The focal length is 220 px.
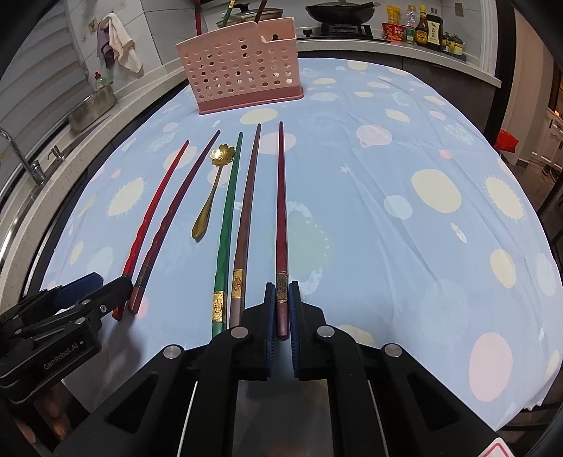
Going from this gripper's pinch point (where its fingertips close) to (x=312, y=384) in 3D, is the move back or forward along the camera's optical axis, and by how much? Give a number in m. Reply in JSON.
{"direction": "back", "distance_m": 0.035}

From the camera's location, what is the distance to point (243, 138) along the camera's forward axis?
23.8 centimetres

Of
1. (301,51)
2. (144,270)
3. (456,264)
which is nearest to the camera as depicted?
(456,264)

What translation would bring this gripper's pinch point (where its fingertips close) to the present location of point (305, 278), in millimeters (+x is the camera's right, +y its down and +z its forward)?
(13, -11, 2)

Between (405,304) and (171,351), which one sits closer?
(171,351)

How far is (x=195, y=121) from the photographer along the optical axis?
30.9 centimetres

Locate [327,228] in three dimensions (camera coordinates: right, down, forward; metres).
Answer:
(0.031, -0.006, 0.149)

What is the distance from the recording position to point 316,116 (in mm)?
249

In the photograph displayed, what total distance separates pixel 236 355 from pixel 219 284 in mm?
73

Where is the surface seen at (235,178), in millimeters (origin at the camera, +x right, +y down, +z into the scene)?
(-44, -54, 195)

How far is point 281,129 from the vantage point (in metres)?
0.237

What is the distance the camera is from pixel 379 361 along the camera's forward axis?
62mm

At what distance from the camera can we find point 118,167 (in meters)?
0.270

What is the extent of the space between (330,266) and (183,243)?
114 millimetres

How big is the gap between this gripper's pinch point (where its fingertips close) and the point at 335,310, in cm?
3.2

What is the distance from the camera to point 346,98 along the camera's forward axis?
277 millimetres

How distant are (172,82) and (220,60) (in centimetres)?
45.4

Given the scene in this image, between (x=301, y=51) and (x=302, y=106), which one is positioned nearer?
(x=302, y=106)

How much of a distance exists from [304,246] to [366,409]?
0.365ft

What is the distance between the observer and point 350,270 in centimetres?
12.9

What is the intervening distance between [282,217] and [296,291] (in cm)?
6.4

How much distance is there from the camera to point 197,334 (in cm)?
11.8

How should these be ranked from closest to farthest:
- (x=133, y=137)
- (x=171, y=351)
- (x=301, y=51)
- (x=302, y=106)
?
(x=171, y=351)
(x=302, y=106)
(x=133, y=137)
(x=301, y=51)

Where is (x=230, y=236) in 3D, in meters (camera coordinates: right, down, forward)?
(-0.038, 0.000, 0.157)

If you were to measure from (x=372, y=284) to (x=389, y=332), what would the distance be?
31 millimetres

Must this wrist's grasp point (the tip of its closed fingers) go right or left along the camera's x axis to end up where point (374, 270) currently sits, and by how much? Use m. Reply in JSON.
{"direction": "right", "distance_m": 0.056}
